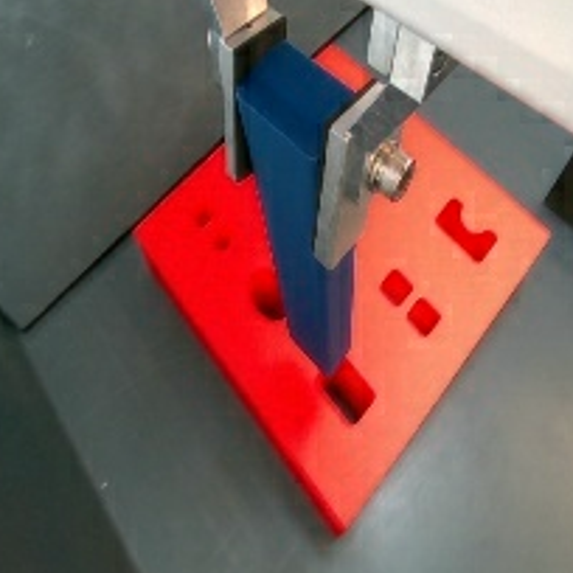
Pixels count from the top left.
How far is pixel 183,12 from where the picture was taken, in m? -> 0.392 m
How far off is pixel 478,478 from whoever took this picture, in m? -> 0.321 m
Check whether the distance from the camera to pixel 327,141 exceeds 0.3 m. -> nope
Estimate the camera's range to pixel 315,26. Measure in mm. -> 465 mm
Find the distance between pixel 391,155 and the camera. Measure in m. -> 0.120 m
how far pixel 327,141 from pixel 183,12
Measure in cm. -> 32.6 cm
